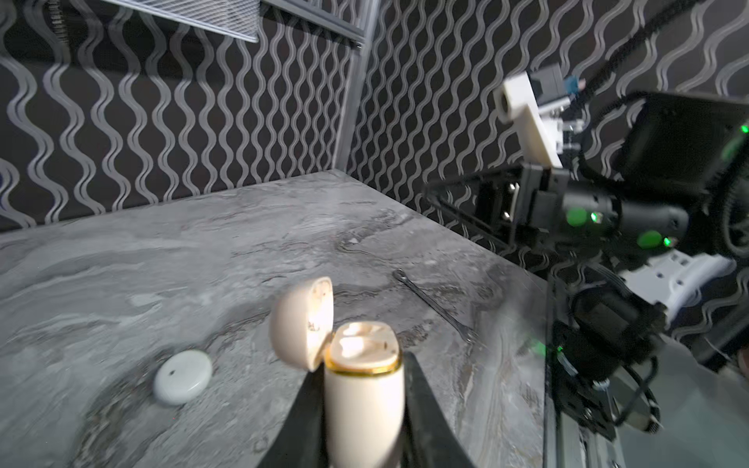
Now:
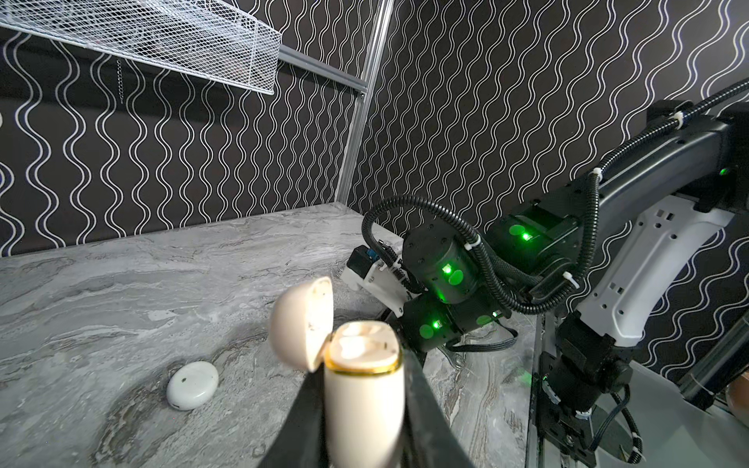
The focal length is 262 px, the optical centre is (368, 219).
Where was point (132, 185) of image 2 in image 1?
[103, 155]
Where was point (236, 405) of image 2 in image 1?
[234, 396]
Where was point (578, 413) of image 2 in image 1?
[595, 384]
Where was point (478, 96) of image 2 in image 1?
[492, 42]
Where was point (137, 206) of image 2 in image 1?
[112, 179]
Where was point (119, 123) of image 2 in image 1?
[78, 80]
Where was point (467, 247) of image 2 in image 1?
moved
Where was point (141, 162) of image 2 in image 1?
[111, 128]
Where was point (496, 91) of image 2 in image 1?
[513, 36]
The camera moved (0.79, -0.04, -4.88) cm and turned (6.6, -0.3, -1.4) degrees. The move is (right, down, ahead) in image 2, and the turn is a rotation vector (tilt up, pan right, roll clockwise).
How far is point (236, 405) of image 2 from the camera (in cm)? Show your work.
Match in image 1: (234, 396)
Lens distortion: small, but non-square pixels can throw off triangulation
Estimated depth ≈ 30.5 cm
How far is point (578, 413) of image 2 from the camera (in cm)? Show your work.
Match in image 1: (595, 384)
Lens distortion: small, but non-square pixels can throw off triangulation
Estimated depth ≈ 40.8 cm
